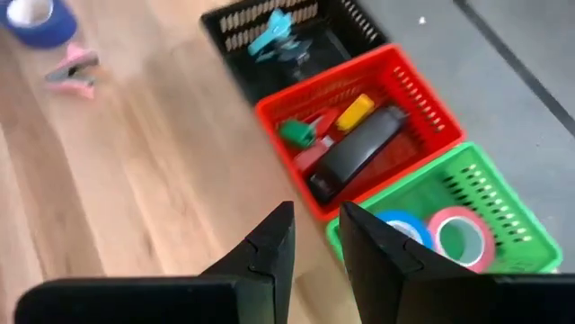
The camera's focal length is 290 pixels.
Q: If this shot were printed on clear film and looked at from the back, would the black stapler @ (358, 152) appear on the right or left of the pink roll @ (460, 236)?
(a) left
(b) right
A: (b)
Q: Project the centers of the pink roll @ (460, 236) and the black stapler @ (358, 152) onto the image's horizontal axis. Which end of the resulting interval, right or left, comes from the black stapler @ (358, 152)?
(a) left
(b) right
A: (a)
